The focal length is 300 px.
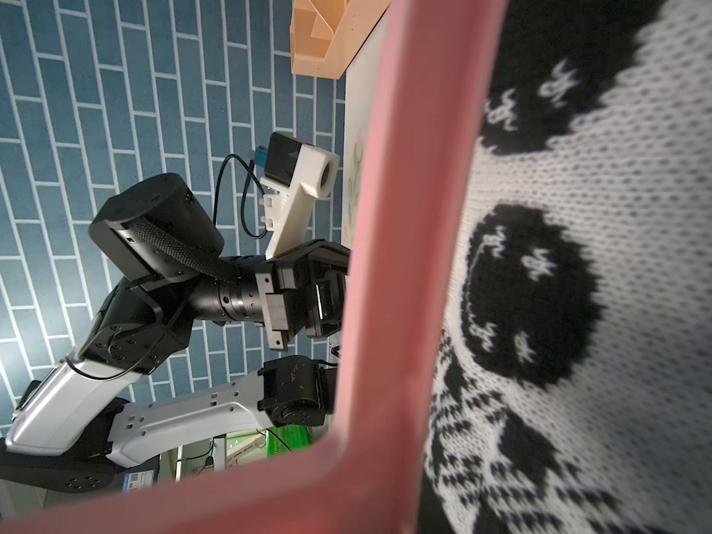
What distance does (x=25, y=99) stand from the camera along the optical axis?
1.631 feet

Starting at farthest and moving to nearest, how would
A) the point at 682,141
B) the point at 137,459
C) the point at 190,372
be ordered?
the point at 190,372 > the point at 137,459 > the point at 682,141

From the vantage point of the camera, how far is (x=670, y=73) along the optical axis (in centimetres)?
6.2

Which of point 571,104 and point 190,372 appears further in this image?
point 190,372

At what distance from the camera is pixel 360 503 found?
0.060 m

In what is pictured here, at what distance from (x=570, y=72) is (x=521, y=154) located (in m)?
0.023

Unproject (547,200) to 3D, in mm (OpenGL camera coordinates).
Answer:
(58, 19, -91)

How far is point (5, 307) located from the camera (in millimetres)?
564

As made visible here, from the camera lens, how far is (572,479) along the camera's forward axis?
0.087m

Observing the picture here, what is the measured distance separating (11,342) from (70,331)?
96mm

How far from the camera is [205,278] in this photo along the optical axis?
24.9cm

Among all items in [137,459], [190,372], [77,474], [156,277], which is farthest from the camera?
[190,372]

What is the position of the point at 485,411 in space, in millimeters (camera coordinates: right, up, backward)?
(52, -54, -118)

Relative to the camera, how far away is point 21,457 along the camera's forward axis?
310 mm

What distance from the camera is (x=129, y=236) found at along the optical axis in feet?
0.679

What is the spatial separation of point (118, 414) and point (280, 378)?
198 millimetres

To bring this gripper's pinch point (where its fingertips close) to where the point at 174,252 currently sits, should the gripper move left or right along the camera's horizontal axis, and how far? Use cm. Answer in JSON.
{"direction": "left", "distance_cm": 12.8}

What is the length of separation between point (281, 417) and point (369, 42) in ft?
1.582

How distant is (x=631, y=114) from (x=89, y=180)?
0.729 meters

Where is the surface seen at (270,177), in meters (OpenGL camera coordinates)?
(-0.064, 0.063, -0.230)

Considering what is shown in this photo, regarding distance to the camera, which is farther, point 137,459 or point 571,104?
point 137,459

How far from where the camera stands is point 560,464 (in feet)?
0.298

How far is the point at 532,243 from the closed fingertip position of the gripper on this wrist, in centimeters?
8.3

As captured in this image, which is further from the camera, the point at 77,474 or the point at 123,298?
the point at 77,474

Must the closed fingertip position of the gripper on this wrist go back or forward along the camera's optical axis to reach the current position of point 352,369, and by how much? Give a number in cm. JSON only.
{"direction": "back", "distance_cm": 2.9}

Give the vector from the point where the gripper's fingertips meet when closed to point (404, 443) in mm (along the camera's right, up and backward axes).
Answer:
(9, 16, 28)

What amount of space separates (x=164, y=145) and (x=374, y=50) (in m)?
0.416
